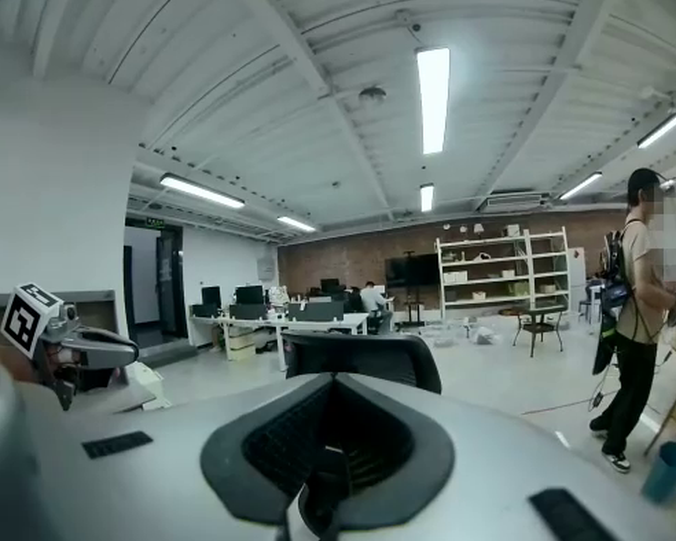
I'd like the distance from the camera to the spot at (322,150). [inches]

100.8

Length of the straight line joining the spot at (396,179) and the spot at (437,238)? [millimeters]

1981

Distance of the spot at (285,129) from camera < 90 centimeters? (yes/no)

No

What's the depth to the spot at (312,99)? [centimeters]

165.4

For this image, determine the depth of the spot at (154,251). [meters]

4.115

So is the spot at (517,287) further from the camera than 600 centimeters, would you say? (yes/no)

No

